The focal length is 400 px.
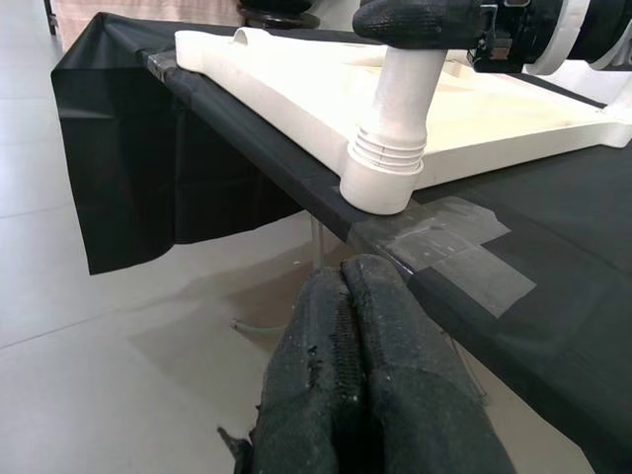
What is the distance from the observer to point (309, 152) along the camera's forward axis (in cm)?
36.9

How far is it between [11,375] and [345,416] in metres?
0.947

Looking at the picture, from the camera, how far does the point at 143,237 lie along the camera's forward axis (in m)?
0.747

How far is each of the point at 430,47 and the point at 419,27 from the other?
0.016m

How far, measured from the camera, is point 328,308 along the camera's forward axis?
7.3 centimetres

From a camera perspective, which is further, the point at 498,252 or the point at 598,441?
the point at 498,252

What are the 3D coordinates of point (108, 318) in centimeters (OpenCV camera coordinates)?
(-46.5, 18.2, 88.1)

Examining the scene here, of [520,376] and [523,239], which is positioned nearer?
[520,376]

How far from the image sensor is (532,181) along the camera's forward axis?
0.425 metres

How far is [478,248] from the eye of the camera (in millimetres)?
297

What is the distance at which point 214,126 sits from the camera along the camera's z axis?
0.434 metres

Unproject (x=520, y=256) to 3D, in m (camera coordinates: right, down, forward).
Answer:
(0.154, 0.015, 0.300)

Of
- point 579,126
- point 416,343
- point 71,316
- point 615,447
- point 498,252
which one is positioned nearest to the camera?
point 416,343

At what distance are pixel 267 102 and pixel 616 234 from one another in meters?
0.347

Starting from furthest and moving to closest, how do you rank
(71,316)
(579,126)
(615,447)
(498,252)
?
(71,316)
(579,126)
(498,252)
(615,447)

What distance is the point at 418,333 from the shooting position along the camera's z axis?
6.7 centimetres

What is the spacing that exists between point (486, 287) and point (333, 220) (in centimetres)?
11.9

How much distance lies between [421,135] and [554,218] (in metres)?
0.178

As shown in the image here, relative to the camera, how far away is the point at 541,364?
0.217 meters

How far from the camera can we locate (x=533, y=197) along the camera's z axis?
39.1 cm

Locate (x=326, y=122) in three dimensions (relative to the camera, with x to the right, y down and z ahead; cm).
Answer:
(0.7, -9.2, 32.2)

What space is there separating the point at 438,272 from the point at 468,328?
44 mm

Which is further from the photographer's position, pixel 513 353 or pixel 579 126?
pixel 579 126
